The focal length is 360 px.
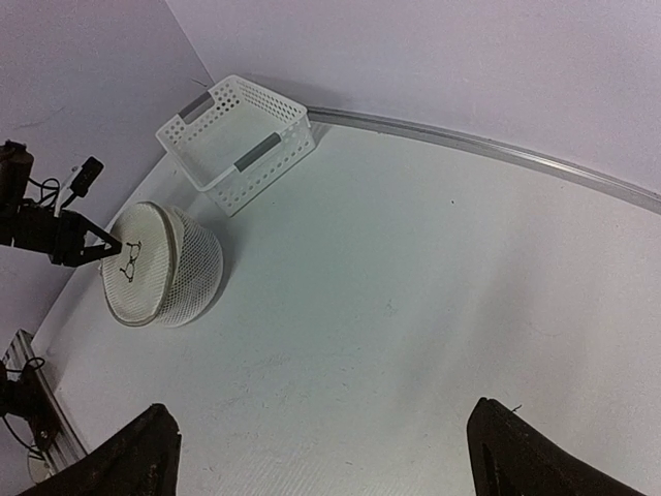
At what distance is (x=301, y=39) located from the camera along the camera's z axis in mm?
552

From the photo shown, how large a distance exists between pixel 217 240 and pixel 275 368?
0.664 ft

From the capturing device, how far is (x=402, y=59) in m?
0.480

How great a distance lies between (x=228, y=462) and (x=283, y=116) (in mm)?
552

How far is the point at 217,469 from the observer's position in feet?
1.160

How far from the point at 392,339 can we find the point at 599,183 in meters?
0.377

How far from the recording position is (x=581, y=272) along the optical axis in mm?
343

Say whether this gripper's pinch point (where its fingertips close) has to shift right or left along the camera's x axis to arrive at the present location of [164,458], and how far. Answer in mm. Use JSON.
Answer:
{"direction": "left", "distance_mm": 48}

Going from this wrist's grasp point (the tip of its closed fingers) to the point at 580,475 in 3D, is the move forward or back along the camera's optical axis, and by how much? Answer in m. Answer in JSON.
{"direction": "back", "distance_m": 0.045}

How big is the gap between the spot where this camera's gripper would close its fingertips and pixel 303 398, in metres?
0.306

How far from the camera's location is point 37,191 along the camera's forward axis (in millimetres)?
539

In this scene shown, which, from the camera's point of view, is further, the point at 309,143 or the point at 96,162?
the point at 309,143

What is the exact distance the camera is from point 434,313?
0.382 m

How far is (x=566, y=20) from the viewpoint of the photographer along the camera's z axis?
0.929 feet

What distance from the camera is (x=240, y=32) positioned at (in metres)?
0.605

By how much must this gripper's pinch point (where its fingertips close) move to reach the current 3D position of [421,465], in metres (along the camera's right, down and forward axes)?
(0.098, 0.165, 0.206)

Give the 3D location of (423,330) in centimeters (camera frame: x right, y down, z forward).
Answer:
(11.2, 9.0, 37.6)

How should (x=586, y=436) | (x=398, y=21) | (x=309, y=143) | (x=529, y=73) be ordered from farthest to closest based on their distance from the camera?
(x=309, y=143), (x=398, y=21), (x=529, y=73), (x=586, y=436)

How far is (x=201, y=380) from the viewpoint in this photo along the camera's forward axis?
0.423 m

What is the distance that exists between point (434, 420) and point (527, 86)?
0.434 metres

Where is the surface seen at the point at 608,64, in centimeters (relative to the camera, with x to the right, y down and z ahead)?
(34.3, -22.1, 28.8)

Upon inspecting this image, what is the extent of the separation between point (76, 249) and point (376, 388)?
0.400m

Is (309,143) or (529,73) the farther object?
(309,143)

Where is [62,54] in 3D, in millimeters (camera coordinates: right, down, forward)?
(-505, -377, 486)

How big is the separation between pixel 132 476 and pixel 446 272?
1.271 feet

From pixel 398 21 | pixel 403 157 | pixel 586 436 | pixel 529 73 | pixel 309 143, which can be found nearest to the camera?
pixel 586 436

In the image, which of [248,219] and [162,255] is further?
[248,219]
